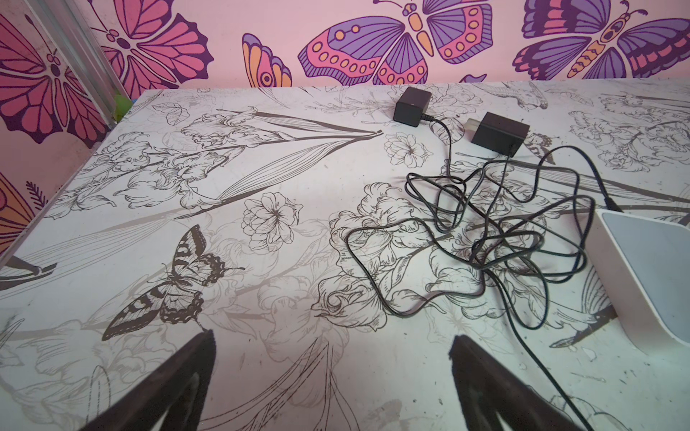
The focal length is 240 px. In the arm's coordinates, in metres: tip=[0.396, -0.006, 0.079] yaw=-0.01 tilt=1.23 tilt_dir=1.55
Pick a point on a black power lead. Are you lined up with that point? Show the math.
Black power lead: pixel (451, 186)
Going straight down, the gripper lands at: (327, 387)
Gap right in the picture ≈ 0.127 m
Gap up in the picture ≈ 0.158 m
Picture right, in the arm's axes = (cos(yaw), sin(yaw)) = (cos(-0.01), sin(-0.01)) = (1.000, -0.010)
Picture up, in the arm's axes = (-sin(yaw), cos(yaw)) = (0.010, 1.000)
Move = gap right * picture right + gap up * picture up = 0.127 * (1.000, -0.010) + 0.158 * (0.010, 1.000) = (0.129, 0.157) m
New position = tip + move = (0.396, -0.006) + (0.129, 0.157) = (0.525, 0.151) m
Distance to move = sqrt(0.129^2 + 0.157^2) = 0.203 m
Lined up (within 0.02 m)? 0.203 >= 0.02, so no
